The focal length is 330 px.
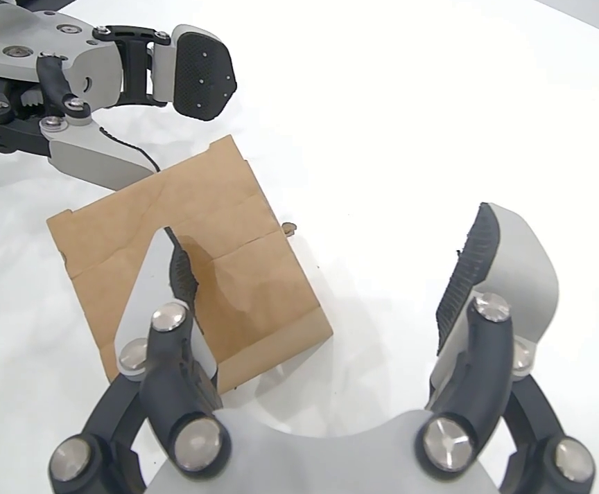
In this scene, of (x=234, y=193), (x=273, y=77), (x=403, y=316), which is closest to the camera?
(x=234, y=193)

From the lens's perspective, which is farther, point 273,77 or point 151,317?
point 273,77

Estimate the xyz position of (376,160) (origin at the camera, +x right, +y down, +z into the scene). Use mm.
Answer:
(56, -62, 251)

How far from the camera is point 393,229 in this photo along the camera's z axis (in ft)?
0.757

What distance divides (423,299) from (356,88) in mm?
186

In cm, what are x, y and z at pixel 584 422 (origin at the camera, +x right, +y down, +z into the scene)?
(15.6, 10.0, 17.6)

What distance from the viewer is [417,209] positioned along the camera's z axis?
0.766ft

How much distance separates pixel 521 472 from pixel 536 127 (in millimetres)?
263

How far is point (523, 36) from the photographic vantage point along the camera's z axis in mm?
275

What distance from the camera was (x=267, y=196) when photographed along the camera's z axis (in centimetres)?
25.4

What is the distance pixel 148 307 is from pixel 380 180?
7.42 inches

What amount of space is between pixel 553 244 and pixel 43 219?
0.375 meters

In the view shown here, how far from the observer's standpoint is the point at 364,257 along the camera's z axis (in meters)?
0.227

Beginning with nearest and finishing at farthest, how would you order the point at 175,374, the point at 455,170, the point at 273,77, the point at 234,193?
the point at 175,374 < the point at 234,193 < the point at 455,170 < the point at 273,77

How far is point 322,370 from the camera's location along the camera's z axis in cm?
20.7

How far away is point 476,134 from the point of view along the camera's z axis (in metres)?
0.247

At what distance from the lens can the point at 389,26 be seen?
11.82 inches

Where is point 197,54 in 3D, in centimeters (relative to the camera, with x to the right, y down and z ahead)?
(-6.9, -12.0, 20.9)

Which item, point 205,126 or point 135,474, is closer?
point 135,474

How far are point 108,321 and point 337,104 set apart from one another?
0.226 metres

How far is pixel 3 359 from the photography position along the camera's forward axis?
23.7cm

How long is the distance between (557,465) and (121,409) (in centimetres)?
9.7

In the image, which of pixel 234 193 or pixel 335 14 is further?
pixel 335 14
